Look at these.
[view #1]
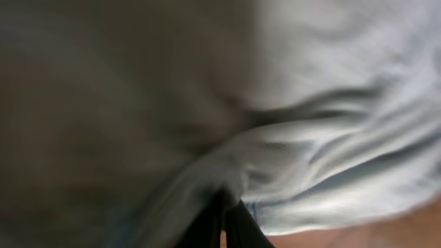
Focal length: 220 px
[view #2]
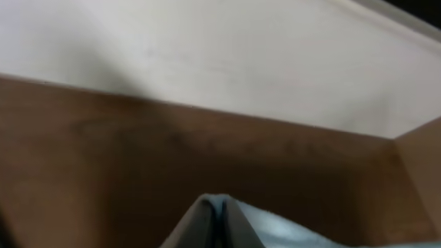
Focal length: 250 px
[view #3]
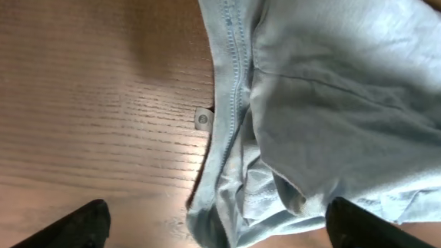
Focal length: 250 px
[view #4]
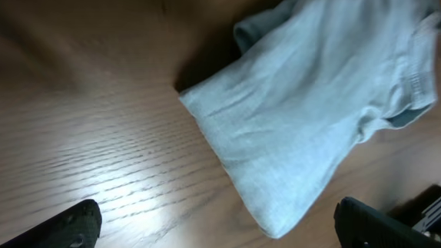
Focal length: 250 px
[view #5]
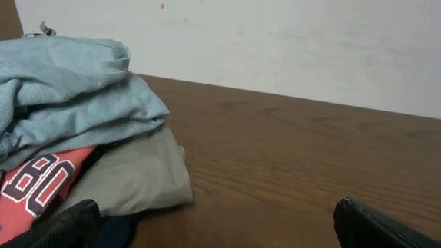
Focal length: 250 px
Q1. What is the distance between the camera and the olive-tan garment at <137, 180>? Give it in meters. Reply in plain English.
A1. 0.238 m.

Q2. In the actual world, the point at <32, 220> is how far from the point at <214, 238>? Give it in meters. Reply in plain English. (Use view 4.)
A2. Roughly 0.144 m.

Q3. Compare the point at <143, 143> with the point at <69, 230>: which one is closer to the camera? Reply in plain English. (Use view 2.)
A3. The point at <69, 230>, I think.

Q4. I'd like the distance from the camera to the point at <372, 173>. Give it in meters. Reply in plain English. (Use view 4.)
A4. The depth is 0.348 m.

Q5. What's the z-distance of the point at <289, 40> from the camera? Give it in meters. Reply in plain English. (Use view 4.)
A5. Looks like 0.161 m.

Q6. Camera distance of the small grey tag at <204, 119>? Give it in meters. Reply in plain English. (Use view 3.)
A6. 0.171 m, roughly.

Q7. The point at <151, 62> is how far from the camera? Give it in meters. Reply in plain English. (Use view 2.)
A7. 0.493 m, roughly.

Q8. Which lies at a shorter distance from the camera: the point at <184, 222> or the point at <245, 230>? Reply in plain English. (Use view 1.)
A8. The nearer one is the point at <245, 230>.

